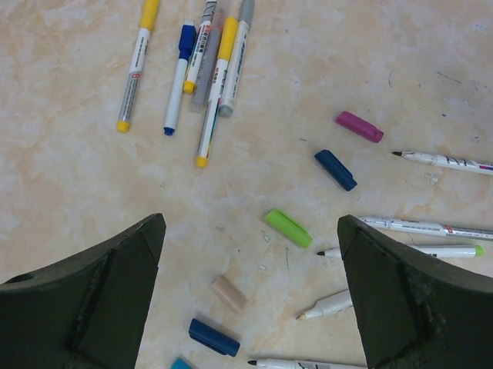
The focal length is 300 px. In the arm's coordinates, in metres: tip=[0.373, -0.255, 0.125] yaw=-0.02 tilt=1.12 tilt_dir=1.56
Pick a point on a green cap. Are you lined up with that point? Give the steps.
Green cap: pixel (289, 227)
Spot straight below the gripper: (257, 238)
Offset right in the picture ≈ 0.027 m
Offset up in the picture ≈ 0.008 m
Picture right, in the arm's axes = (cos(yaw), sin(yaw)) = (cos(-0.02), sin(-0.02)) = (1.000, -0.020)
Picture up, in the arm's axes = (-sin(yaw), cos(yaw)) = (0.020, 1.000)
Move = offset right × picture right + offset up × picture up = 0.027 × (1.000, -0.020) + 0.008 × (0.020, 1.000) = (0.027, 0.007) m
Target = tip + move = (0.373, -0.255) + (0.027, 0.007) = (0.400, -0.248) m
Length of the move = √(0.027² + 0.007²) = 0.028 m
Lined up (within 0.02 m)? 0.028 ≥ 0.02, so no
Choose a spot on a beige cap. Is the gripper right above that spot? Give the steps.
Beige cap: pixel (229, 292)
Spot straight below the gripper: (257, 238)
Offset right in the picture ≈ -0.021 m
Offset up in the picture ≈ -0.042 m
Picture right, in the arm's axes = (cos(yaw), sin(yaw)) = (cos(-0.02), sin(-0.02)) = (1.000, -0.020)
Picture up, in the arm's axes = (-sin(yaw), cos(yaw)) = (0.020, 1.000)
Move = offset right × picture right + offset up × picture up = -0.021 × (1.000, -0.020) + (-0.042) × (0.020, 1.000) = (-0.022, -0.042) m
Target = tip + move = (0.373, -0.255) + (-0.022, -0.042) = (0.351, -0.297) m
Length of the move = √((-0.022)² + (-0.042)²) = 0.047 m
Lined up (within 0.02 m)? 0.047 ≥ 0.02, so no
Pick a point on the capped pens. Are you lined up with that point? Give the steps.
Capped pens: pixel (217, 77)
Spot straight below the gripper: (257, 238)
Offset right in the picture ≈ -0.034 m
Offset up in the picture ≈ 0.139 m
Picture right, in the arm's axes = (cos(yaw), sin(yaw)) = (cos(-0.02), sin(-0.02)) = (1.000, -0.020)
Picture up, in the arm's axes = (-sin(yaw), cos(yaw)) = (0.020, 1.000)
Move = offset right × picture right + offset up × picture up = -0.034 × (1.000, -0.020) + 0.139 × (0.020, 1.000) = (-0.031, 0.140) m
Target = tip + move = (0.373, -0.255) + (-0.031, 0.140) = (0.342, -0.115) m
Length of the move = √((-0.031)² + 0.140²) = 0.143 m
Lined up (within 0.02 m)? 0.143 ≥ 0.02, so no
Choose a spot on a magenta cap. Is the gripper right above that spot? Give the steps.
Magenta cap: pixel (360, 127)
Spot straight below the gripper: (257, 238)
Offset right in the picture ≈ 0.090 m
Offset up in the picture ≈ 0.095 m
Picture right, in the arm's axes = (cos(yaw), sin(yaw)) = (cos(-0.02), sin(-0.02)) = (1.000, -0.020)
Picture up, in the arm's axes = (-sin(yaw), cos(yaw)) = (0.020, 1.000)
Move = offset right × picture right + offset up × picture up = 0.090 × (1.000, -0.020) + 0.095 × (0.020, 1.000) = (0.092, 0.093) m
Target = tip + move = (0.373, -0.255) + (0.092, 0.093) = (0.465, -0.162) m
Length of the move = √(0.092² + 0.093²) = 0.131 m
Lined up (within 0.02 m)? 0.131 ≥ 0.02, so no
